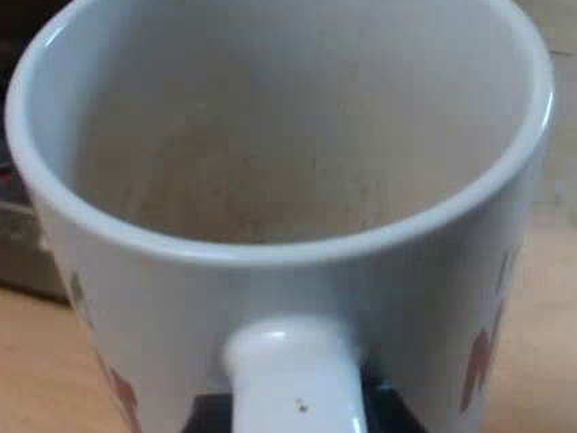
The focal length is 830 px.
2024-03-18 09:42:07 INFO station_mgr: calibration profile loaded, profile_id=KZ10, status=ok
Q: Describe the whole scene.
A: A white mug with reddish markings on its outside fills most of the view, its handle pointing toward the camera. The inside is stained brown with dark specks. It is on a light wood-coloured surface, with a dark object partly visible at the left edge.
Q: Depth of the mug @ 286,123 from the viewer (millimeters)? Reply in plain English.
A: The mug @ 286,123 sits 178 millimeters from the camera.
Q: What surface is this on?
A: A light wood-coloured surface
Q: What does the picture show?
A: A close-up, from above, of a white mug with brown stains and specks inside it.
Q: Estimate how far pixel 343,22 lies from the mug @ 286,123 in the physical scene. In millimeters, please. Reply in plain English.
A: The straight-line distance between the mug @ 286,123 and pixel 343,22 is 27 millimeters.
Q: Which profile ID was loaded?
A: KZ10
